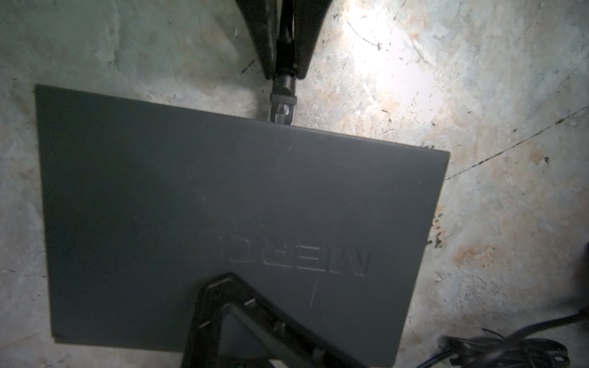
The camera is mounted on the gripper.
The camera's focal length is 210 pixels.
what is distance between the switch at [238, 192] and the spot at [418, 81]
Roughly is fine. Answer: About 102 mm.
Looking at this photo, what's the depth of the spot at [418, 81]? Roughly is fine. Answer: About 104 mm.
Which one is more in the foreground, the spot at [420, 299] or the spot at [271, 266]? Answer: The spot at [271, 266].
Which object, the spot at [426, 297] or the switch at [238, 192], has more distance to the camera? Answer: The spot at [426, 297].
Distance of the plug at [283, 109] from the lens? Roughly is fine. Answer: About 89 mm.
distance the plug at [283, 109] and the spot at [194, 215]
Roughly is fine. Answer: About 57 mm.
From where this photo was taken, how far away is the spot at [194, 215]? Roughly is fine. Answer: About 90 mm.
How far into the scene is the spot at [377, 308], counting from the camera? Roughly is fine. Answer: About 102 mm.
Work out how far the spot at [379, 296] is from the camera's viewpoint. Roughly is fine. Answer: About 101 mm.
